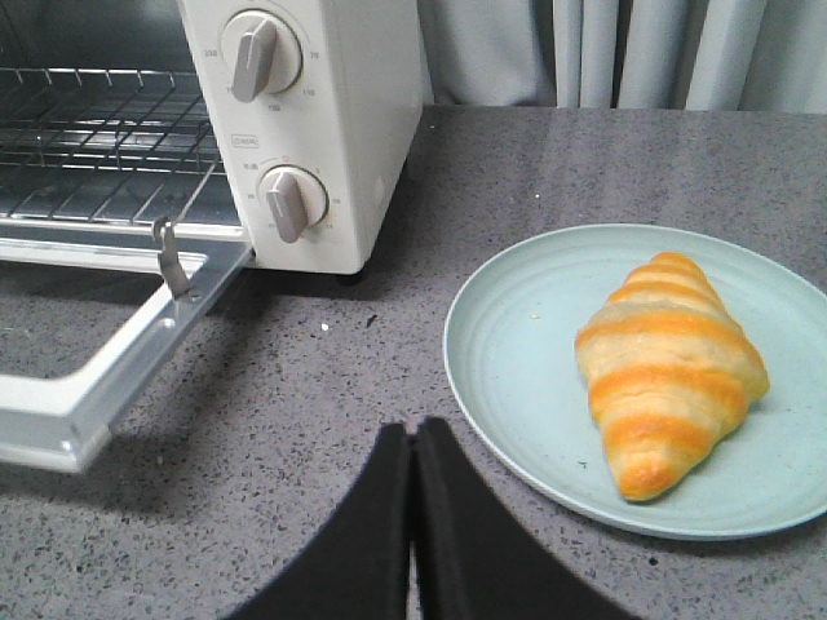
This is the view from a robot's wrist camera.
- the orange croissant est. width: 78 mm.
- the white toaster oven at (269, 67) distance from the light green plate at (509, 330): 182 mm.
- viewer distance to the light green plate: 353 mm.
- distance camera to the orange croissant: 272 mm.
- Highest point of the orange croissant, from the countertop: 52 mm.
